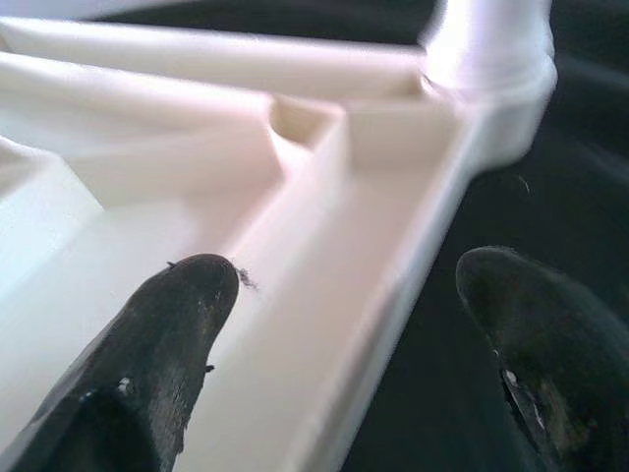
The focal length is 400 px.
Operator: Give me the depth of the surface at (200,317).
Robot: 7.8 cm
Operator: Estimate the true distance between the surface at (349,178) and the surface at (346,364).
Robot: 9.8 cm
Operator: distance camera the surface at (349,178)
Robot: 17.4 cm
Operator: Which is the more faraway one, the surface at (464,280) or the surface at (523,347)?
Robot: the surface at (464,280)
